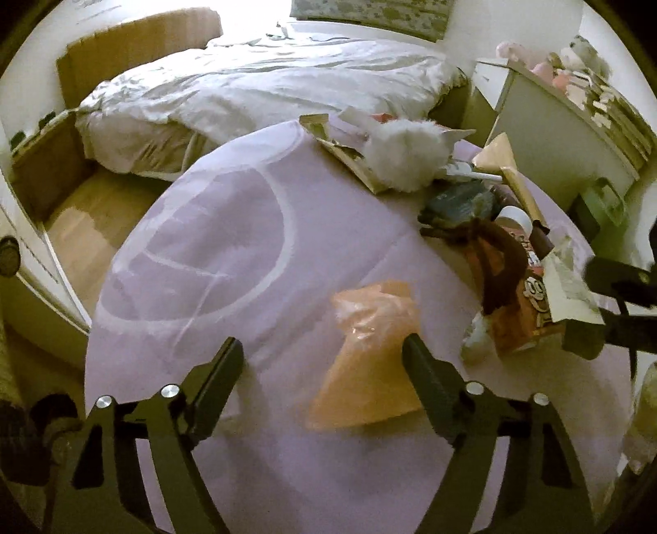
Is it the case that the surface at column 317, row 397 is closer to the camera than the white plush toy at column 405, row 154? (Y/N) Y
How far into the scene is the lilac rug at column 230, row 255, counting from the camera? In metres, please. 0.147
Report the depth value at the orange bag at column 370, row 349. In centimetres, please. 10.8
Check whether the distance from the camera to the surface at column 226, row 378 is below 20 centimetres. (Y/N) Y
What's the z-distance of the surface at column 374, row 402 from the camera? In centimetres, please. 10.3
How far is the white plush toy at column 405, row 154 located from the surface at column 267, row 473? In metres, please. 0.212
